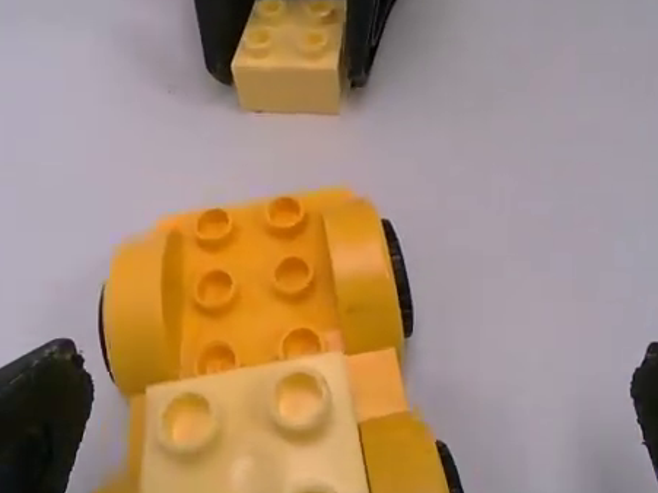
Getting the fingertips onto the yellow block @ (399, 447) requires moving 0.6 centimeters right, 0.3 centimeters down and 1.1 centimeters back.
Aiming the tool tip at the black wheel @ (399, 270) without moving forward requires 0.8 centimeters right and 0.2 centimeters up.
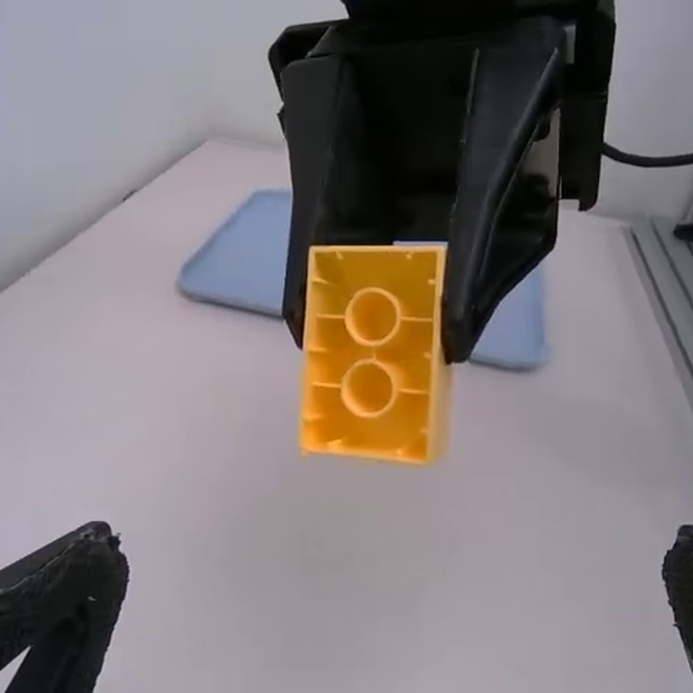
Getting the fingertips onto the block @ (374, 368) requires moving 0.4 centimeters left, 1.5 centimeters up and 4.0 centimeters forward.
